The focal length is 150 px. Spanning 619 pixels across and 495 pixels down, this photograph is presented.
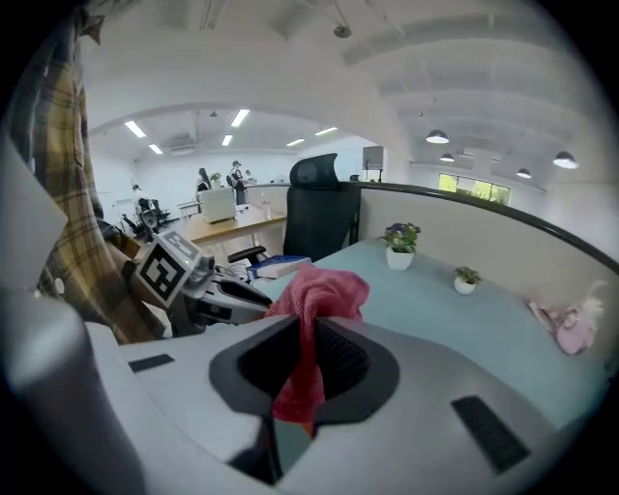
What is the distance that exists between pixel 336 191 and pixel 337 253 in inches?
11.77

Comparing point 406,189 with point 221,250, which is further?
point 221,250

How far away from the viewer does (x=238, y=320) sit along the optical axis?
175 mm

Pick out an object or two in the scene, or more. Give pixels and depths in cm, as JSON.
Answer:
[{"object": "cloth", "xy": [320, 290], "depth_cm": 10.9}]

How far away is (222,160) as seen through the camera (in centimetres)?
425.9

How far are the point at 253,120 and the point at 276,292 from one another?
5021 mm

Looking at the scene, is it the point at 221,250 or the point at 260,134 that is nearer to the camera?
the point at 221,250

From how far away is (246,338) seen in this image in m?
0.067

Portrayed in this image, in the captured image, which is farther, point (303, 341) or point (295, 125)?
point (295, 125)

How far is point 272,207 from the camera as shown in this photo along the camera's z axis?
4.530 feet

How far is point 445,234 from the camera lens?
16.01 inches

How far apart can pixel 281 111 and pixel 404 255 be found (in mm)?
2843

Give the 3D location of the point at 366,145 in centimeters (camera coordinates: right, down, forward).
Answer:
(187.2, -328.8, 415.0)

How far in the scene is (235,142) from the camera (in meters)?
4.227

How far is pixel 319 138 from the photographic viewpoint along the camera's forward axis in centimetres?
472.0

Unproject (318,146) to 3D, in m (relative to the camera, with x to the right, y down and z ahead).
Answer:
(0.331, -3.745, 4.986)

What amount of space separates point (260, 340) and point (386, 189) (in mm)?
655

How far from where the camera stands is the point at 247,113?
2836mm
